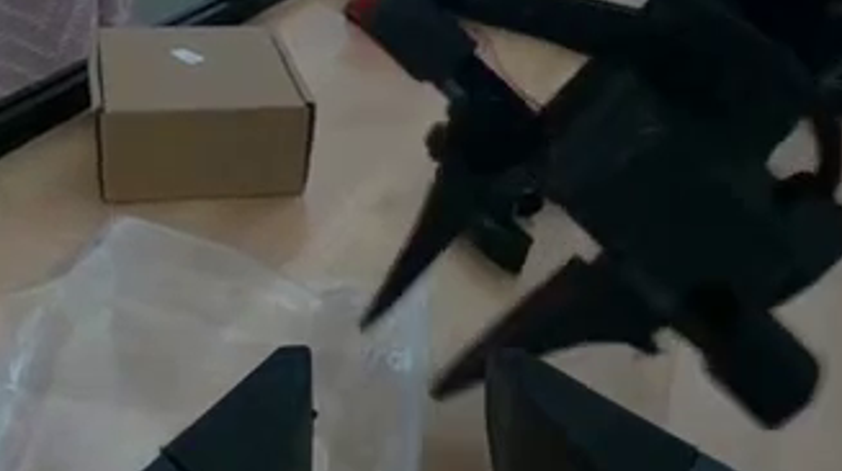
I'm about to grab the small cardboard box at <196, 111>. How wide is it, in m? 0.101 metres
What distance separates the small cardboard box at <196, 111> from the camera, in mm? 391 millimetres
